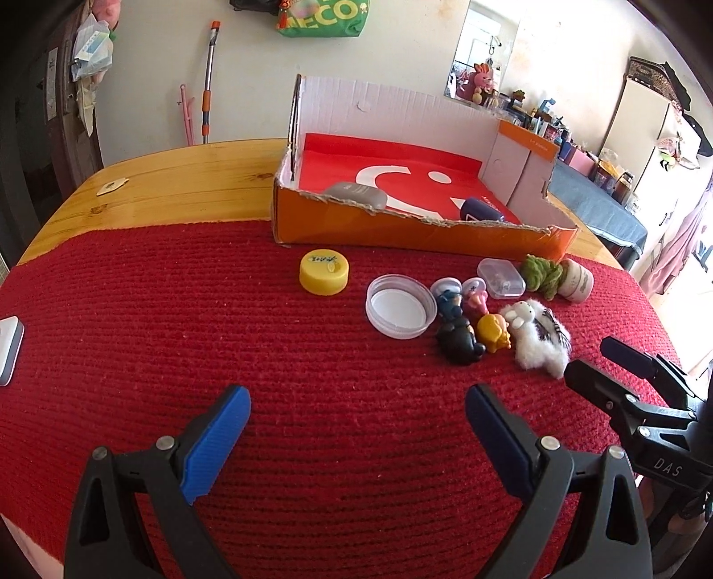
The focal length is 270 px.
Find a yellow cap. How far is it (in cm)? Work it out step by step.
Pixel: (324, 272)
Edges: (299, 272), (349, 272)
Apparent size = 349 - 299 = 50 px
True size: about 2.9 cm
Distance from the camera = focal length * true size / apparent size = 270 * 2.9 / 50 = 15.7 cm
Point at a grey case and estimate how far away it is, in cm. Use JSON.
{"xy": [357, 194], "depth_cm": 19.5}
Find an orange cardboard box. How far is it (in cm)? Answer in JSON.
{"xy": [401, 227], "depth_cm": 17.0}
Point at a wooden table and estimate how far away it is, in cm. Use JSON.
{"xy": [178, 178], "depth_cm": 25.3}
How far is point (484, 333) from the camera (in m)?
0.144
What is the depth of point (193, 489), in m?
0.054
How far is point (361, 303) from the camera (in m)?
0.161
